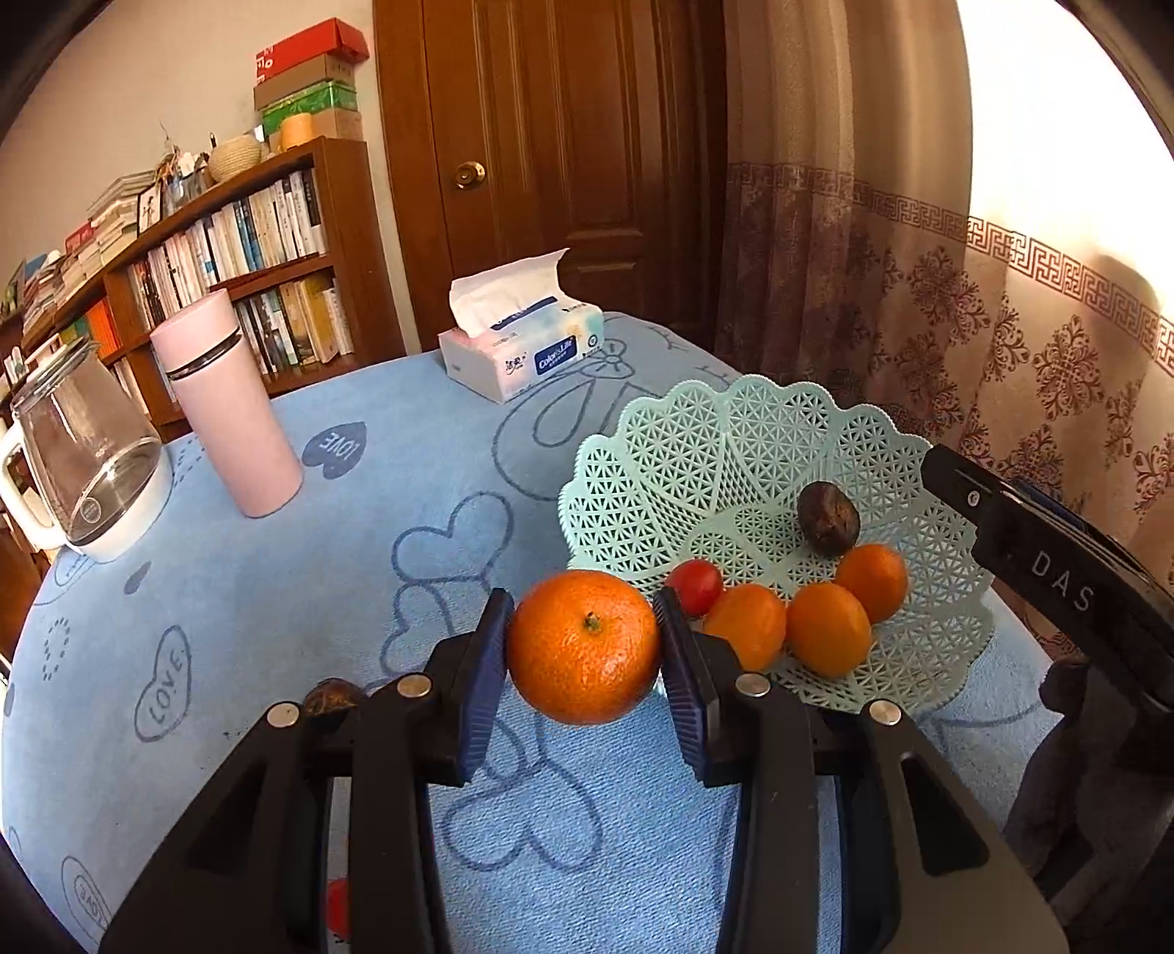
To line the tissue pack up vertically with the dark brown fruit at (829, 521) in the picture, must the tissue pack slide to the right? -> yes
In a horizontally mirrored copy of this shot, the tissue pack sits on which side of the dark brown fruit at (829, 521), right or left? -> right
Which of the tissue pack or the red tomato at (695, 581) would a ball rolled straight from the camera at constant speed take longer to hit, if aimed at each in turn? -> the tissue pack
If you pan a magnifier upward starting at the photo's bottom edge, which of the tissue pack or the dark brown fruit at (829, 521) does it pass over first? -> the dark brown fruit
